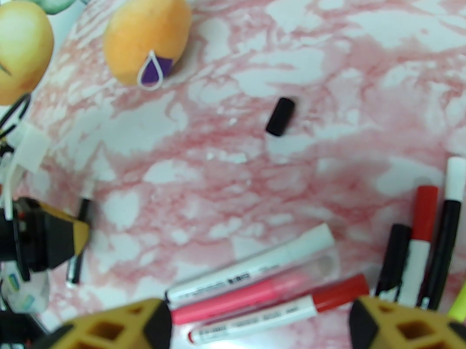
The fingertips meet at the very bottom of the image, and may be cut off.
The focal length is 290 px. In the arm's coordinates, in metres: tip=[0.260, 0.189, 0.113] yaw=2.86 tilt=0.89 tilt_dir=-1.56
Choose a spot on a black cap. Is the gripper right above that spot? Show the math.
Black cap: pixel (280, 116)
Going straight down, the gripper lands at: (315, 299)
Gap right in the picture ≈ -0.019 m
Gap up in the picture ≈ 0.139 m
Picture right, in the arm's axes = (cos(yaw), sin(yaw)) = (cos(2.86), sin(2.86)) = (-0.961, 0.278)
Picture up, in the arm's axes = (-sin(yaw), cos(yaw)) = (-0.278, -0.961)
Move = gap right × picture right + gap up × picture up = -0.019 × (-0.961, 0.278) + 0.139 × (-0.278, -0.961) = (-0.020, -0.139) m
Target = tip + move = (0.260, 0.189) + (-0.020, -0.139) = (0.240, 0.050) m
Distance to move = √((-0.020)² + (-0.139)²) = 0.140 m
Lined up (within 0.02 m)? 0.140 ≥ 0.02, so no
